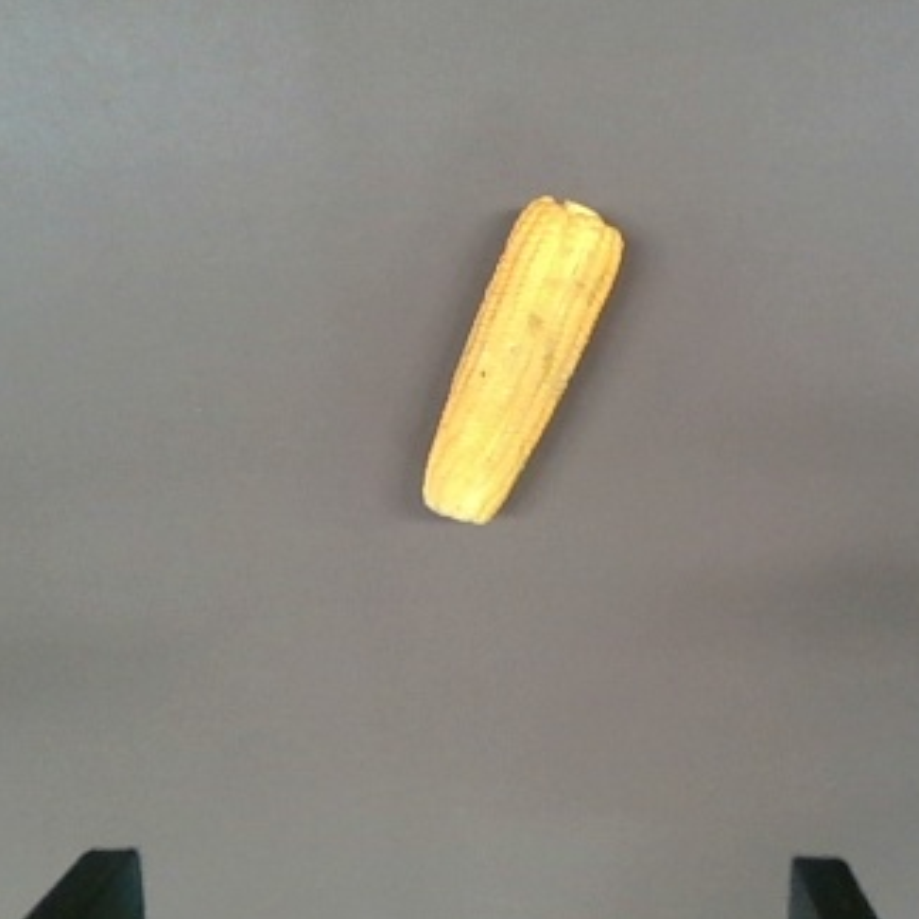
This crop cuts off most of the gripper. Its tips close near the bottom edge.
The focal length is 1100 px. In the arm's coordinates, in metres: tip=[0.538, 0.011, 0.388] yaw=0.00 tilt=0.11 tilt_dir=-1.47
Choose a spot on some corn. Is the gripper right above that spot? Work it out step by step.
Corn: at (557, 268)
Where the gripper would land: (508, 440)
Gap right in the image ~ 0.023 m
Gap up in the image ~ 0.078 m
Image right, in the arm's axes = (cos(yaw), sin(yaw)) = (cos(0.00), sin(0.00)) = (1.000, 0.000)
Image up, in the arm's axes = (-sin(yaw), cos(yaw)) = (0.000, 1.000)
Move = gap right * image right + gap up * image up = 0.023 * (1.000, 0.000) + 0.078 * (0.000, 1.000) = (0.023, 0.078) m
New position = tip + move = (0.538, 0.011) + (0.023, 0.078) = (0.561, 0.089) m
Distance to move = sqrt(0.023**2 + 0.078**2) = 0.081 m
Lined up (within 0.02 m)? 0.081 >= 0.02, so no
